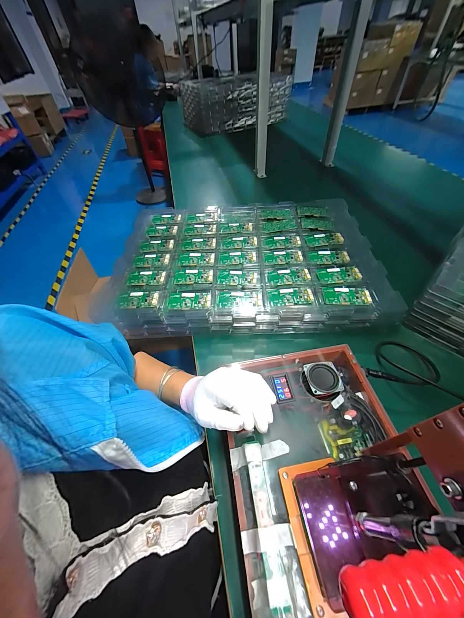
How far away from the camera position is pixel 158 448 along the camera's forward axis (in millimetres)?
242

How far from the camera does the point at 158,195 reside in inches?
100.88

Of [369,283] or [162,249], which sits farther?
[162,249]

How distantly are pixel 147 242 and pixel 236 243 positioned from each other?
10.15 inches

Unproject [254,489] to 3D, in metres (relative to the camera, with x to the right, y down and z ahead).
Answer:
(0.027, 0.211, 0.269)

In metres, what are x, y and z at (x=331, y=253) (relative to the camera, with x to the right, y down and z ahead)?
(0.255, -0.143, 0.590)

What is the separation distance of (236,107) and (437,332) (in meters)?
1.75

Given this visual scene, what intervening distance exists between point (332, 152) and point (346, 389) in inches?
45.52

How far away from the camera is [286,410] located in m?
0.35

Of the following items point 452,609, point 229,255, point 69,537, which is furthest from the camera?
point 229,255

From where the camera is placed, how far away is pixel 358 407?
35.5 cm

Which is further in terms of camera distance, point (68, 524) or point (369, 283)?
point (369, 283)

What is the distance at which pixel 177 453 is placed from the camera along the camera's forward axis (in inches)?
10.21

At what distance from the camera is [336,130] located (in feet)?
3.32

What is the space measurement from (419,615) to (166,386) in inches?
12.83

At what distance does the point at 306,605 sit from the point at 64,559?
240 mm

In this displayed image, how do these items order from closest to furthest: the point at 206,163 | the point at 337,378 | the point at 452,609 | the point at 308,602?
1. the point at 452,609
2. the point at 308,602
3. the point at 337,378
4. the point at 206,163

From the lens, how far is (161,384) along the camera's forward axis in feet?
1.23

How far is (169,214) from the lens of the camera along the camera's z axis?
2.466ft

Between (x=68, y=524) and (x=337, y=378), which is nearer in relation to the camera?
(x=68, y=524)

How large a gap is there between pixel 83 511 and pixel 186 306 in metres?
0.37

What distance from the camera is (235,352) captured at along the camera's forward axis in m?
0.52

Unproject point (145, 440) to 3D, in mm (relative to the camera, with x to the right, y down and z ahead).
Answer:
(-87, 132, 231)
